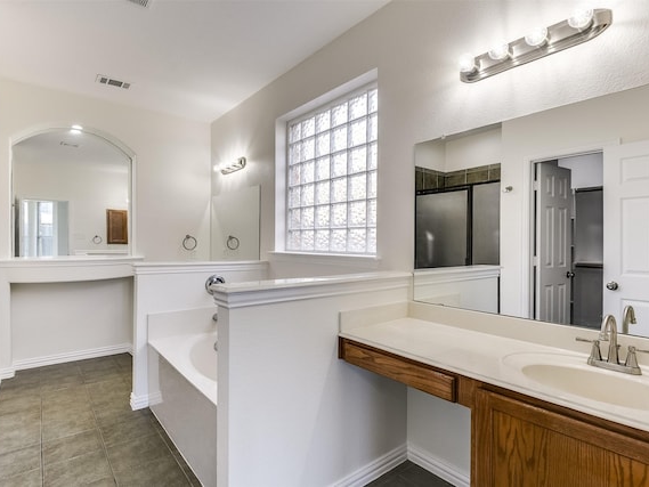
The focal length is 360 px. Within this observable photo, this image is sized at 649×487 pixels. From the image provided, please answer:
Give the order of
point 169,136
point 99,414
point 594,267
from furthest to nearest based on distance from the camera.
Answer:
1. point 169,136
2. point 99,414
3. point 594,267

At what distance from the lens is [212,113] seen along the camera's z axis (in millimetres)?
4029

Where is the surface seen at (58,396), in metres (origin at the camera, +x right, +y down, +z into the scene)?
(-2.10, 1.21, 2.78)

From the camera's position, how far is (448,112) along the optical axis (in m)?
1.94

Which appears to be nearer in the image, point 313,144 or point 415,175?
point 415,175

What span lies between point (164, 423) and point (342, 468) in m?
1.25

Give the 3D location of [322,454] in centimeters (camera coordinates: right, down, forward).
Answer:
(-1, 100, 170)

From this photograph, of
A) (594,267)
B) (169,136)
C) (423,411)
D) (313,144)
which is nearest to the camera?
(594,267)

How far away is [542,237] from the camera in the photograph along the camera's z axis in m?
1.62

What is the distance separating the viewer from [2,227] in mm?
3106

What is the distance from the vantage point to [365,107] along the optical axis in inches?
105

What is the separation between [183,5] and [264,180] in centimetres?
155

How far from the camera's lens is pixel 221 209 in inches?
163

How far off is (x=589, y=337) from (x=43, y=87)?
4.50m

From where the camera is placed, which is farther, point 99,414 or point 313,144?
point 313,144

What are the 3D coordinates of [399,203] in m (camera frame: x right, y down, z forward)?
(0.46, -0.24, 2.21)

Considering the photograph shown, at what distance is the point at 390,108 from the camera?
2.25 m

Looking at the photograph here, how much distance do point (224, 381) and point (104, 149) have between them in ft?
11.5

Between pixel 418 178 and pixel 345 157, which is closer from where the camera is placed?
pixel 418 178

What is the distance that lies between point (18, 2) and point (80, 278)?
7.27 feet

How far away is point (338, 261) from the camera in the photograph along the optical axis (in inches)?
106

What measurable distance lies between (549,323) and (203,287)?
2376 mm

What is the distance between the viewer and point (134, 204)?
3.81 meters
